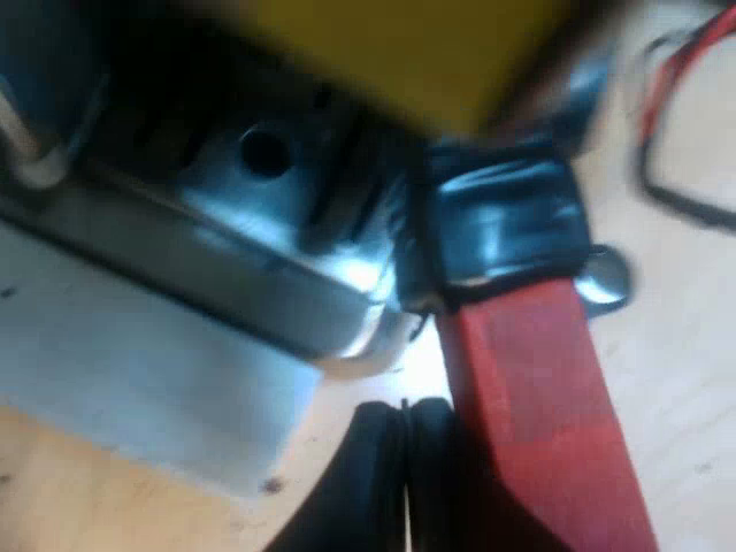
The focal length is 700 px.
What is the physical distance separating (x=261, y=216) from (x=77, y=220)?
0.195ft

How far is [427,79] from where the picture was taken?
0.069 m

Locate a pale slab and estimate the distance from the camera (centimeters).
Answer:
(139,378), 22.8 centimeters

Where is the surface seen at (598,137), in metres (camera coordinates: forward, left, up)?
(0.324, -0.102, 0.072)

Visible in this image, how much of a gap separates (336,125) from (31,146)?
0.099 metres

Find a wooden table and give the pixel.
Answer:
[690,378]

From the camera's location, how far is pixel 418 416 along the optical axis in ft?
0.350

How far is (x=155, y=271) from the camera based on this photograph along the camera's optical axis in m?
0.234

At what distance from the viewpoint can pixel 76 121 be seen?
8.89 inches

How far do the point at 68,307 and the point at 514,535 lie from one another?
19.2 centimetres

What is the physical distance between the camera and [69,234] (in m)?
0.231

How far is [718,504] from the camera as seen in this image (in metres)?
0.303

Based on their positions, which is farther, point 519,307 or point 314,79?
point 314,79

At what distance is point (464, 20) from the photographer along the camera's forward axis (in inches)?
2.39

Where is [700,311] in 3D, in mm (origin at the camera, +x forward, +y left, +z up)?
(314, -145, -8)

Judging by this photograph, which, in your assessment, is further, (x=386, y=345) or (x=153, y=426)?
(x=386, y=345)

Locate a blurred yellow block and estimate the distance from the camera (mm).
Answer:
(403, 45), 66 mm

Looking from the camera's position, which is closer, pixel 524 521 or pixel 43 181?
pixel 524 521

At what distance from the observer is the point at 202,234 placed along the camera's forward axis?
23.6 centimetres

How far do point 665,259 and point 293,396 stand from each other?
0.183 m
